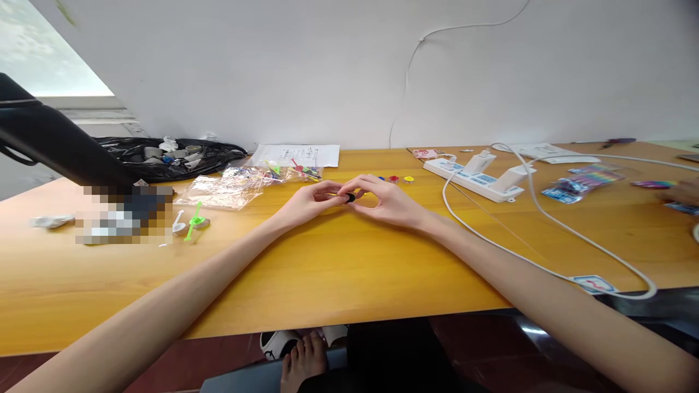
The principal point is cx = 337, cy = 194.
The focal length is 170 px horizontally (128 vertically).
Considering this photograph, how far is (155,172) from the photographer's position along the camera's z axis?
1.401ft

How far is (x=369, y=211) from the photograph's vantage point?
28.1cm

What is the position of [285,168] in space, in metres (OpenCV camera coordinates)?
(-0.138, -0.091, 0.456)

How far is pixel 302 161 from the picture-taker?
51.7 cm

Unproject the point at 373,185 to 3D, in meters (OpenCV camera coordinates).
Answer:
(0.055, -0.018, 0.259)

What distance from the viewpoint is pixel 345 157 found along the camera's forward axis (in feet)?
1.934

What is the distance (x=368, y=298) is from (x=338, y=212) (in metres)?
0.176

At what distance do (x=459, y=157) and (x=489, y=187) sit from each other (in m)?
0.302

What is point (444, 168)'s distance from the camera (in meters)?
0.453

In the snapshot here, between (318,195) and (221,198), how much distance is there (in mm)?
216

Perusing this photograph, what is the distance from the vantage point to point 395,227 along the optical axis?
29.7 cm

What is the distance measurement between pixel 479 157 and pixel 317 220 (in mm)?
410

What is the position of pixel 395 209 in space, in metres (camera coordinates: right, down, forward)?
(0.087, 0.030, 0.258)

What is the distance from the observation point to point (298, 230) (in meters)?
0.298

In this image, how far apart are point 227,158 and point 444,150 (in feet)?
2.395

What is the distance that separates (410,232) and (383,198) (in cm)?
9.9

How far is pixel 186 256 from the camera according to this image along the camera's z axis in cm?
25.8

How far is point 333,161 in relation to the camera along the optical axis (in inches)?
20.23
